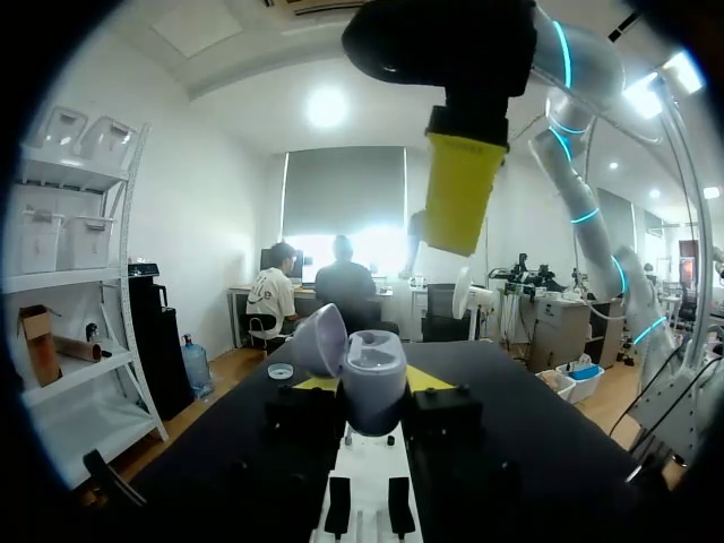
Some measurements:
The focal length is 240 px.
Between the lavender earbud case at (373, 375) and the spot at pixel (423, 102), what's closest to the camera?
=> the lavender earbud case at (373, 375)
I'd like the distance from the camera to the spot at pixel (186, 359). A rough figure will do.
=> approx. 123 centimetres
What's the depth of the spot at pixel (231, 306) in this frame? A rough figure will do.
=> approx. 227 centimetres
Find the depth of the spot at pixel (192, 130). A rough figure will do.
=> approx. 141 centimetres
